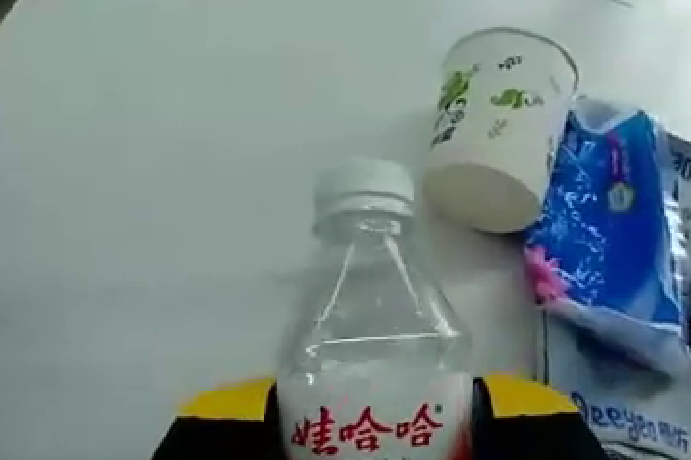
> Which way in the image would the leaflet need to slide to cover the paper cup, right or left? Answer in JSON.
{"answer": "left"}
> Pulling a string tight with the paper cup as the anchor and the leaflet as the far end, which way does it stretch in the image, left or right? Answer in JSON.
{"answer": "right"}
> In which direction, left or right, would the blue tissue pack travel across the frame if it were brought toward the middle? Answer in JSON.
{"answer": "left"}
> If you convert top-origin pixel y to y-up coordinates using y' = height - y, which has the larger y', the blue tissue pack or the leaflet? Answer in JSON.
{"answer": "the blue tissue pack"}
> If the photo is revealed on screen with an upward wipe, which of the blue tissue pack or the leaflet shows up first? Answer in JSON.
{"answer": "the leaflet"}
